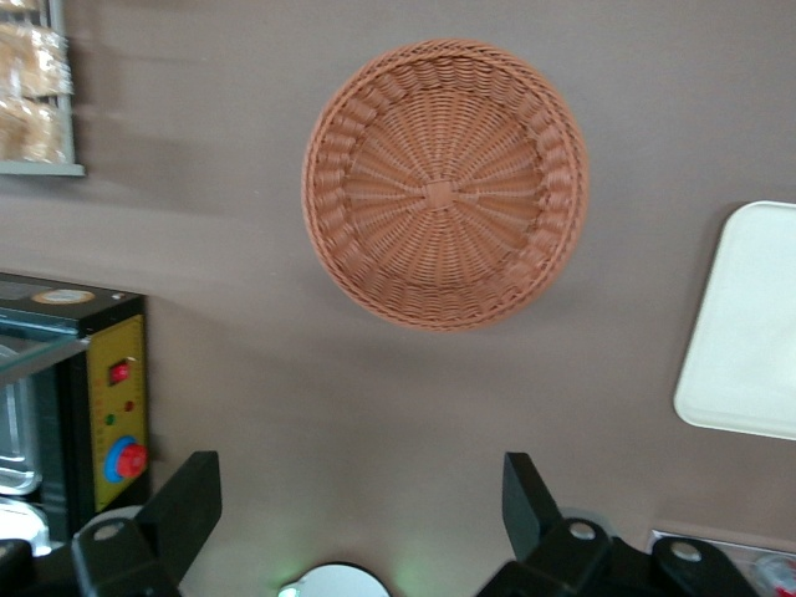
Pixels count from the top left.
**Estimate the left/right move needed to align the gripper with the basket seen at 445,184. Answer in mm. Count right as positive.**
+64

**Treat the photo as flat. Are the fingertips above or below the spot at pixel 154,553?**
above

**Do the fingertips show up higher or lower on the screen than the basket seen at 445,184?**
lower

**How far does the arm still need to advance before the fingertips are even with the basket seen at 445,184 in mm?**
398

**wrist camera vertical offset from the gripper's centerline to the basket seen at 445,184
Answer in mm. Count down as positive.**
-122

